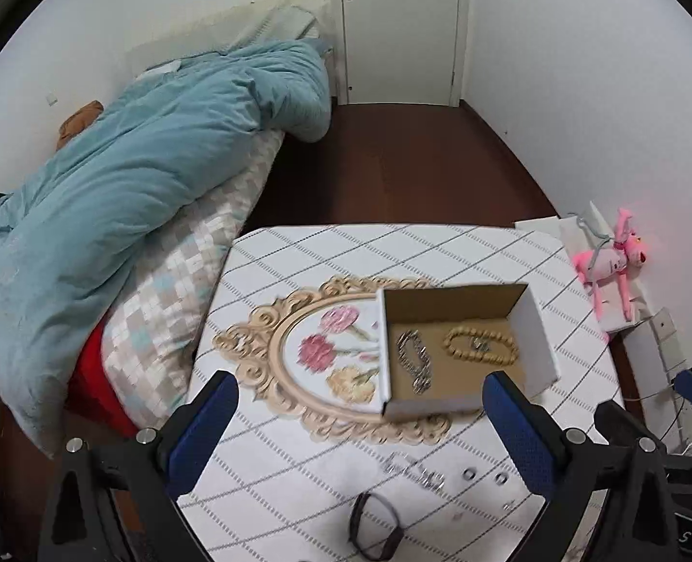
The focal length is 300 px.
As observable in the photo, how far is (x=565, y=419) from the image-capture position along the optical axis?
10.02 inches

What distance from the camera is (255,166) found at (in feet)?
2.078

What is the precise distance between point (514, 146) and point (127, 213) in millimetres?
1682

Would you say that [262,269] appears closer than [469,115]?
Yes

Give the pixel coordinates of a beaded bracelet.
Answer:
[480, 344]

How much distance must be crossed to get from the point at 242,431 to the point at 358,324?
0.618 feet

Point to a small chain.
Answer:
[414, 473]

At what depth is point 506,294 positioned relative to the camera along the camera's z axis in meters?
0.310

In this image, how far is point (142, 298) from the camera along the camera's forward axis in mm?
353

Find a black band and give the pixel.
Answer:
(376, 526)

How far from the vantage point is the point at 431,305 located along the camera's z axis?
0.324 m

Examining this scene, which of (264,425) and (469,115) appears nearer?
(264,425)

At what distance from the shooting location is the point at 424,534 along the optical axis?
0.205 metres

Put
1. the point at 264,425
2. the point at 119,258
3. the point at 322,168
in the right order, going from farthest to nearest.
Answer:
1. the point at 322,168
2. the point at 119,258
3. the point at 264,425

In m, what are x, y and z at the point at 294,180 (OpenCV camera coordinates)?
(-0.247, -0.472, 1.332)

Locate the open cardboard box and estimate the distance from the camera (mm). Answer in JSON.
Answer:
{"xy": [533, 340], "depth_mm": 280}

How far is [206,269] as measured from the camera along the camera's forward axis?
430 millimetres

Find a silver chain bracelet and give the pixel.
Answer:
(414, 361)

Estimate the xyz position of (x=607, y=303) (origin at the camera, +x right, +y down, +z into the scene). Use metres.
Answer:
(0.752, 0.061, 0.609)

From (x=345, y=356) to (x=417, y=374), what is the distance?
0.085 metres

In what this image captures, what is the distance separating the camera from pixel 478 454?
0.824ft

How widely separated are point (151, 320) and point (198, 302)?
81 millimetres
